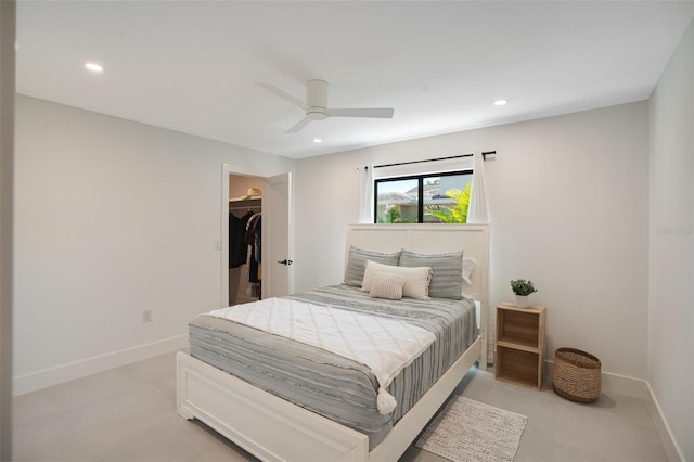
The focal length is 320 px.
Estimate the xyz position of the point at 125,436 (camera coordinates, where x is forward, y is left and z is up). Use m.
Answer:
(2.12, 1.46, -1.35)

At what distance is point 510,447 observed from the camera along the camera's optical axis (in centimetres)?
204

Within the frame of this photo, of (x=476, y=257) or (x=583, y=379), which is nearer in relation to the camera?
(x=583, y=379)

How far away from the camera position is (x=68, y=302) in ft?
9.71

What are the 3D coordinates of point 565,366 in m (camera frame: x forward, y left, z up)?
(2.67, -1.81, -1.12)

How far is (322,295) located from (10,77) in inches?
110

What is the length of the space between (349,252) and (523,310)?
1973 mm

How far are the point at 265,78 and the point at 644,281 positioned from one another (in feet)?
11.5

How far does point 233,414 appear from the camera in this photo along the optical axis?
6.50 ft

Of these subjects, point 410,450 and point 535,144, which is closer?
point 410,450

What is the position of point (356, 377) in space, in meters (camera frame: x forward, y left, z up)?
(1.53, -0.04, -0.70)

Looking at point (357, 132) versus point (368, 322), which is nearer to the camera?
point (368, 322)

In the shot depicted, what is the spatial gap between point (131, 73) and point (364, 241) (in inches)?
114

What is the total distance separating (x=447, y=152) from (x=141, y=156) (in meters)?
3.39

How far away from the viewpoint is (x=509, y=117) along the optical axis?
3221 millimetres

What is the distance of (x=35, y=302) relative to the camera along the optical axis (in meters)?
2.77

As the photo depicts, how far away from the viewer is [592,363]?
2.69 metres

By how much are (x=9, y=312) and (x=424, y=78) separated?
8.34 ft

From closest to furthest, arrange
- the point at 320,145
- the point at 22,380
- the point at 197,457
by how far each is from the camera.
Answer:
the point at 197,457
the point at 22,380
the point at 320,145

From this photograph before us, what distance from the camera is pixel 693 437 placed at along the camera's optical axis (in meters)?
1.65

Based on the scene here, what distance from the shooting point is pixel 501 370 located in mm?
3082

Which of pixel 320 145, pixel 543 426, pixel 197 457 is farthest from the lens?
pixel 320 145

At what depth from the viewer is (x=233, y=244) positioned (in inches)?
218
